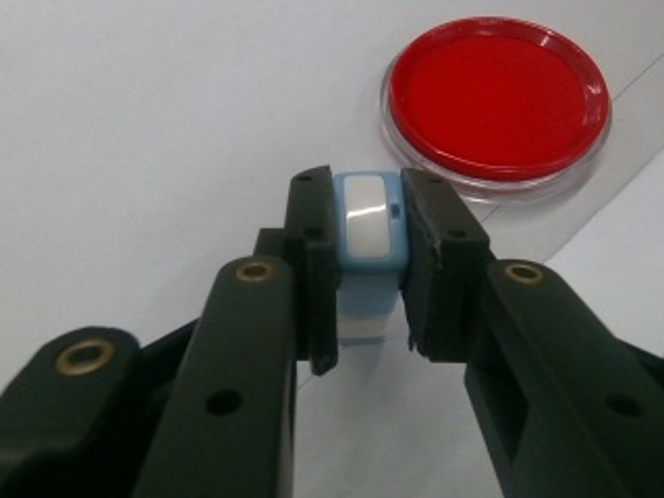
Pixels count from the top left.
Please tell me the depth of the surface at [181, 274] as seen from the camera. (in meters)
Around 0.151 meters.
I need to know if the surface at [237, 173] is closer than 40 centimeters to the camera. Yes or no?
Yes.
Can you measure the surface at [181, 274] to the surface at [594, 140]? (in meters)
Around 0.144 meters.
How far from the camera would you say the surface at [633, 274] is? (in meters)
Around 0.139 meters.
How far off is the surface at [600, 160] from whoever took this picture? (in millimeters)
Around 159 millimeters.
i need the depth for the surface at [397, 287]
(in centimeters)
Around 10.7 centimeters.
